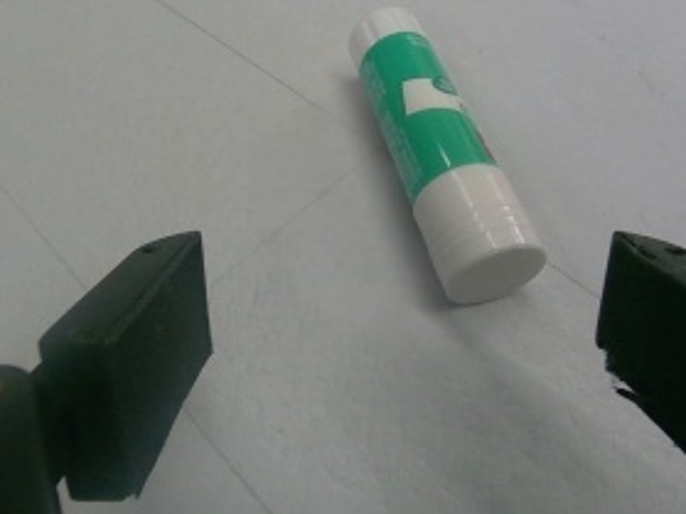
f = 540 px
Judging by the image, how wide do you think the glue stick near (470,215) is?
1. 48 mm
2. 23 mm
2.
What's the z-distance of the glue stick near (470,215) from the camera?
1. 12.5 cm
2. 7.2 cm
1.
